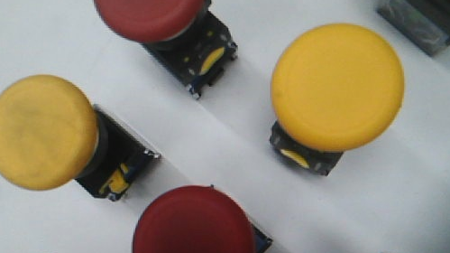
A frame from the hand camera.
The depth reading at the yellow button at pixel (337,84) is 0.130 m.
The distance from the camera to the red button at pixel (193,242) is 0.134 m.
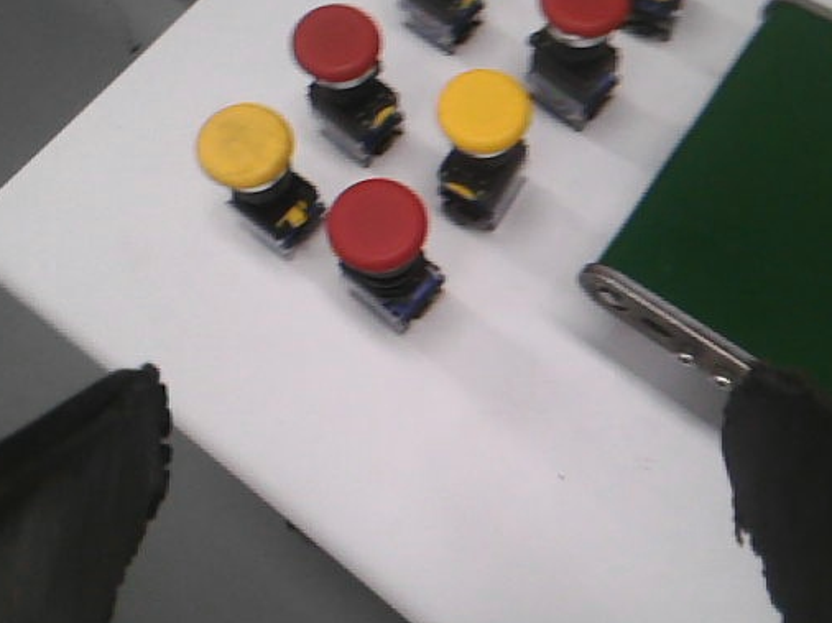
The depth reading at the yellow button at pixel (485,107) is 0.318 m.
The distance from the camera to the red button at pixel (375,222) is 0.299 m.
